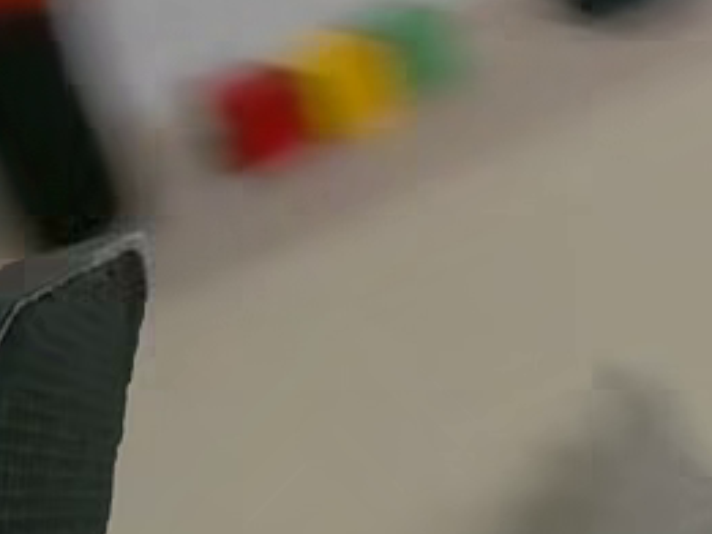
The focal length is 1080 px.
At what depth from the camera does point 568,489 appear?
12.52 inches

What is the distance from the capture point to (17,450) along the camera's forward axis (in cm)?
7.5

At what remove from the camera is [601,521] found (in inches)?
11.97

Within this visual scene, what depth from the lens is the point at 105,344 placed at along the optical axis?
0.094m

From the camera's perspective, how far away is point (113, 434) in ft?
0.313

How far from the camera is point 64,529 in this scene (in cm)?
8.3

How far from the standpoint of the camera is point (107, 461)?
0.308ft

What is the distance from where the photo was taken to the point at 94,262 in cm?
9.2

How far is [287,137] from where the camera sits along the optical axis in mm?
548
